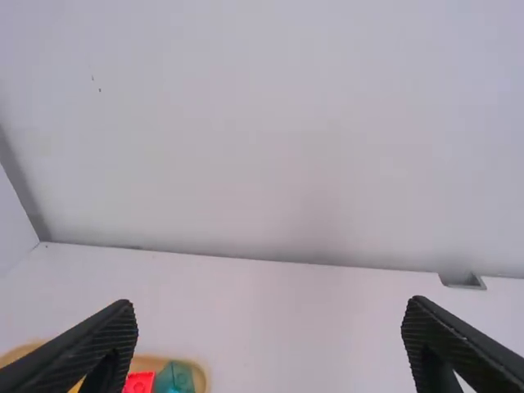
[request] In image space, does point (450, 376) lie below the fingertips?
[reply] Yes
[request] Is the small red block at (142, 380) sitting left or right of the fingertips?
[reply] Left
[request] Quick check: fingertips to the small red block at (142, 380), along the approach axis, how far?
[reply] 6.4 in
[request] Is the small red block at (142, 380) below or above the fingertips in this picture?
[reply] Below
